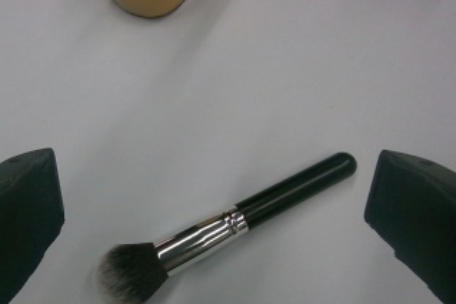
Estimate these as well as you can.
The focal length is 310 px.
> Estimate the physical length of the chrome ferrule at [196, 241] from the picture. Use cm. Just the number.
5.0
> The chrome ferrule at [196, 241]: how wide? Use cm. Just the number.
1.7
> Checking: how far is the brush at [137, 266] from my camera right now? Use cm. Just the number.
15.9
